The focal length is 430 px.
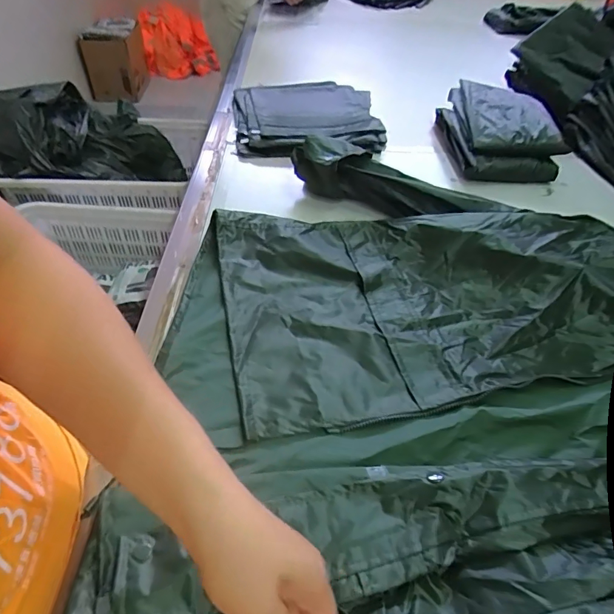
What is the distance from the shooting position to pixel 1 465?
0.924ft

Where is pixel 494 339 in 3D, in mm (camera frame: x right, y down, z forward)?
(239, 41, 546)

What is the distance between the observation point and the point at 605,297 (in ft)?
1.821

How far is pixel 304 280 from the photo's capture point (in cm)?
60.4

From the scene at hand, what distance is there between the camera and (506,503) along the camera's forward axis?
0.373 metres

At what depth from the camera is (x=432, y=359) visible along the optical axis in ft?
1.688

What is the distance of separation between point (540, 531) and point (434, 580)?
0.325ft

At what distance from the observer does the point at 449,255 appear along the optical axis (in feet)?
2.007

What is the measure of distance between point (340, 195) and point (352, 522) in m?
0.534

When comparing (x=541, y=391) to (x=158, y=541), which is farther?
(x=541, y=391)

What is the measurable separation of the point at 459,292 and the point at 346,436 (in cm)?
27.7

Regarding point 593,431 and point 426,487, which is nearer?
point 426,487

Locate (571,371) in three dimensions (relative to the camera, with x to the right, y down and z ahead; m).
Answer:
(0.321, 0.078, 0.520)

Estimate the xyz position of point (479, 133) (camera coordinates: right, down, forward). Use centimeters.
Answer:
(34.4, -34.8, 85.9)

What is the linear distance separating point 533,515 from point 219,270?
0.454 m

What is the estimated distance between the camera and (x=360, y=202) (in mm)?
745

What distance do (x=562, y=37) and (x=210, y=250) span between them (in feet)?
3.497

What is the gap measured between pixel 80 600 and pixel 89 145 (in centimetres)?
176.3

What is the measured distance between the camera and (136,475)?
243mm

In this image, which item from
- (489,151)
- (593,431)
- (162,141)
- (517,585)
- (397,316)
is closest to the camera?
(517,585)

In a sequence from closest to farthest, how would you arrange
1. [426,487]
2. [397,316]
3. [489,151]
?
[426,487] → [397,316] → [489,151]

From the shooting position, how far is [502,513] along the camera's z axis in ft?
1.213

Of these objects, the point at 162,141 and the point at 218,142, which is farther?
the point at 162,141
